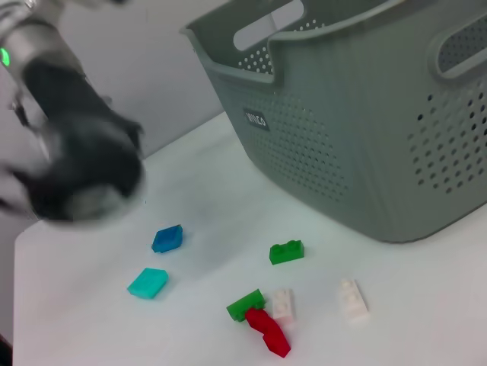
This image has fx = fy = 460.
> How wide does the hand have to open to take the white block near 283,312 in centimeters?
Roughly 1.6 cm
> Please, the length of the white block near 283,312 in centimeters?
Roughly 3.0 cm
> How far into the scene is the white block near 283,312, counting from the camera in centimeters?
Roughly 36.9 cm
